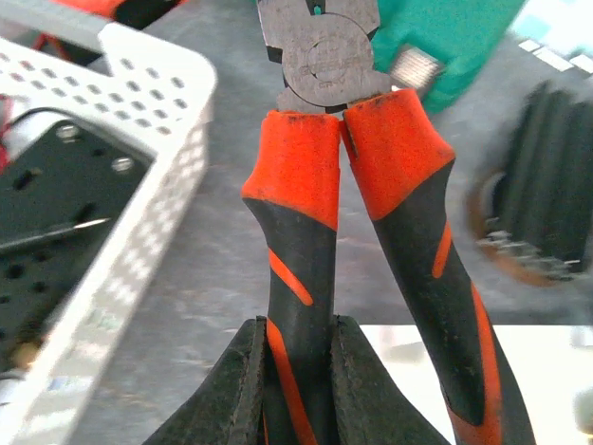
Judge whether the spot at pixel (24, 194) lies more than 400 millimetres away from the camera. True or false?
false
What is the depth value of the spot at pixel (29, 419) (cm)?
I'd estimate 13.6 centimetres.
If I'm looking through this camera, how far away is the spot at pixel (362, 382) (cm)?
Close to 6.3 centimetres.
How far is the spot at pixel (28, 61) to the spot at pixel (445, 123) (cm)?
The distance is about 30.6 centimetres.
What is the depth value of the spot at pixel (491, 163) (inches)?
11.6 inches, roughly.
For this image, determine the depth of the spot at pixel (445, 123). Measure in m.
Around 0.307 metres.
